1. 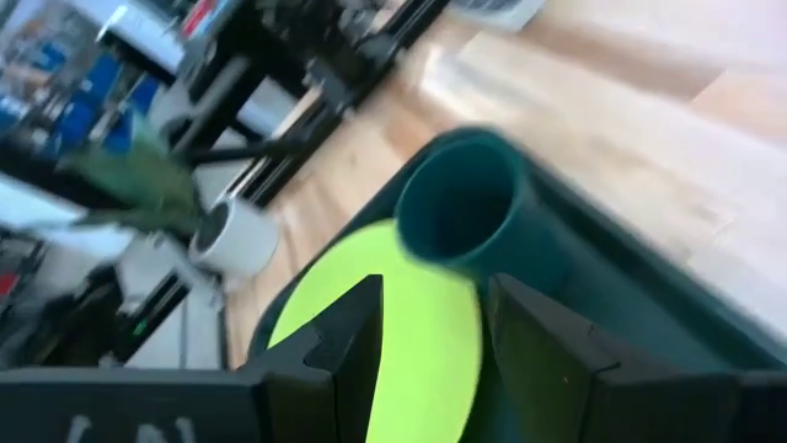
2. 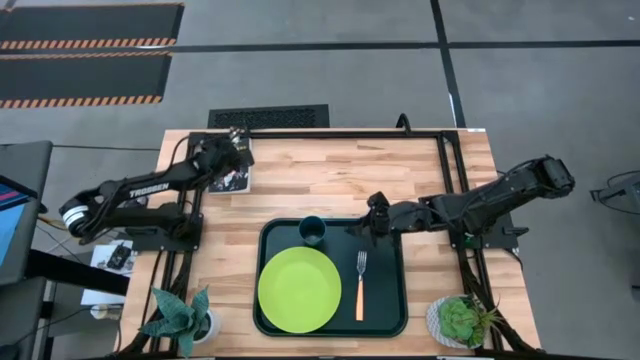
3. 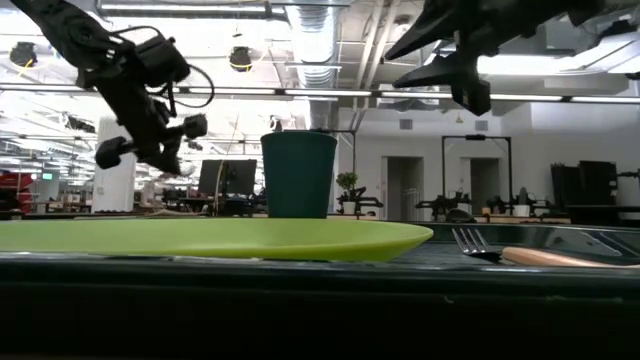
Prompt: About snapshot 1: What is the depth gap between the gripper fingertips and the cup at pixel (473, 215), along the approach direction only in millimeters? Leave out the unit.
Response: 172

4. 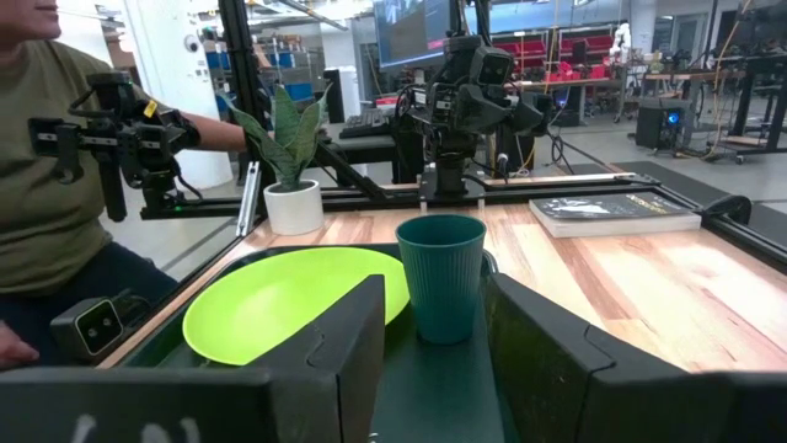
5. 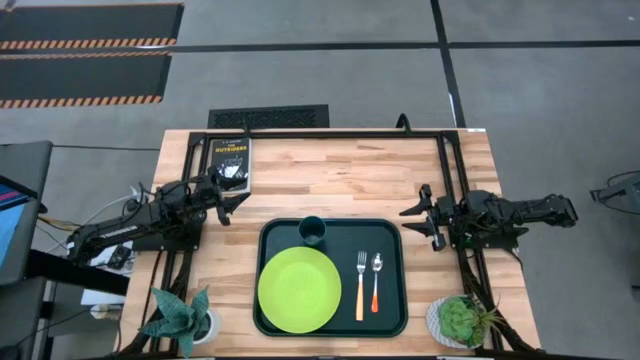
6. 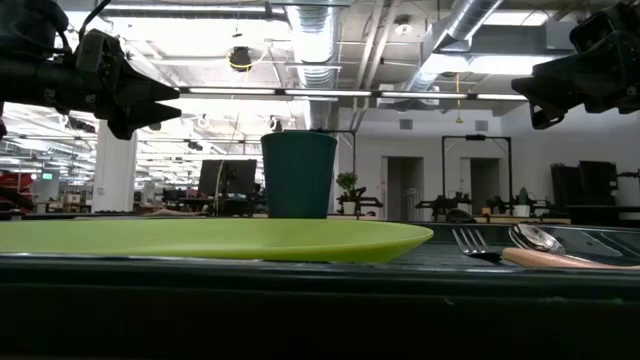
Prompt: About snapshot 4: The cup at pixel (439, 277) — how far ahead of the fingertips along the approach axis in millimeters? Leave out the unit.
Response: 206

